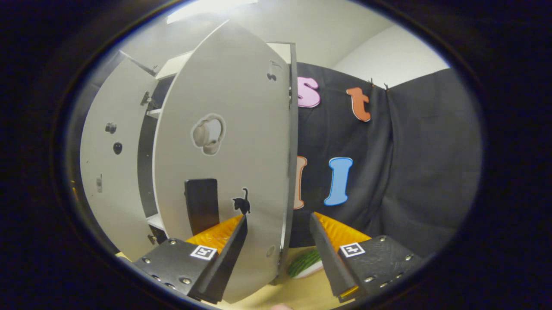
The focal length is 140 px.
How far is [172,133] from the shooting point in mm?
99

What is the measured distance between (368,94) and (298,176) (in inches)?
32.80

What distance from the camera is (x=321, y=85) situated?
2.216 feet

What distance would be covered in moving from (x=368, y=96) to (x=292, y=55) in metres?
0.729

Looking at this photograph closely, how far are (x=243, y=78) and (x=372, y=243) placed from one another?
266mm

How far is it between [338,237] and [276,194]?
18.4cm

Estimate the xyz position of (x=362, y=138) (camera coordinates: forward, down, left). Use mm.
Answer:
(715, -133, -516)

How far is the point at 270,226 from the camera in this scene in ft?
0.825

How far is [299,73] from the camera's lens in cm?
66.1

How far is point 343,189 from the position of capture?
715 millimetres

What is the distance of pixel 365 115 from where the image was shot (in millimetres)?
715

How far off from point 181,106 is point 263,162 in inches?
6.22

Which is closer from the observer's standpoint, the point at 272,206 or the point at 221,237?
the point at 221,237

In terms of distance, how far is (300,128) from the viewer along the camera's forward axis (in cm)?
66.2

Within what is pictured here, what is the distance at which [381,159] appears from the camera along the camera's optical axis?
0.719 m

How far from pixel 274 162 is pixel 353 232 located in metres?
0.192

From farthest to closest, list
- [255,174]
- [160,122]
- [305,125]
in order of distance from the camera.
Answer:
[305,125], [255,174], [160,122]

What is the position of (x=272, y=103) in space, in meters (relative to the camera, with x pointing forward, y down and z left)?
(0.248, -0.119, 0.007)

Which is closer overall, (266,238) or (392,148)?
(266,238)

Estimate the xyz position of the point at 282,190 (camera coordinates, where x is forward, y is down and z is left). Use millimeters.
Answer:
(284, 76, -12)

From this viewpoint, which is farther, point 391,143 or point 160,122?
point 391,143

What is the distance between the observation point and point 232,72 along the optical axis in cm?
15.5

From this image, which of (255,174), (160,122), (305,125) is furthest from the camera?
(305,125)
